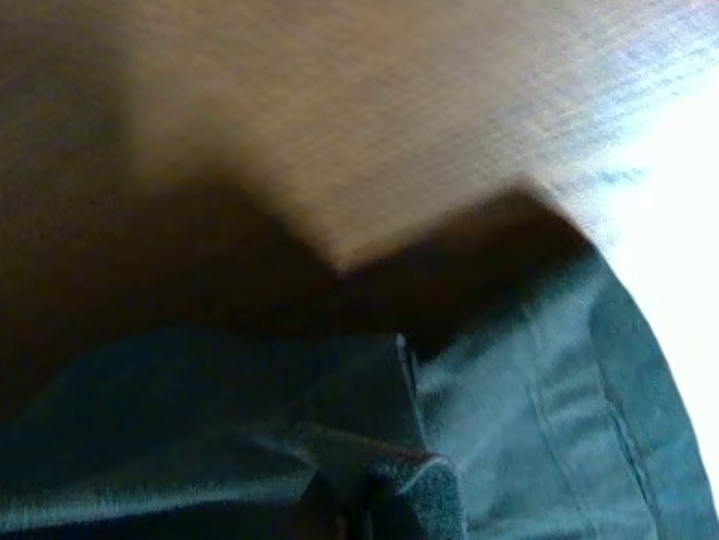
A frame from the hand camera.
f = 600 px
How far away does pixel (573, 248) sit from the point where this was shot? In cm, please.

approx. 18.6 cm

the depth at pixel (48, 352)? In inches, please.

approx. 8.4 in

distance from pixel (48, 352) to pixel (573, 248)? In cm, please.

approx. 18.3 cm

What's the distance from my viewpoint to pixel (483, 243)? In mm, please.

approx. 186 mm

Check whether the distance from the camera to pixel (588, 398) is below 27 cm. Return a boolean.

true

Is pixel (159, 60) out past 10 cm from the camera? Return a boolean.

true

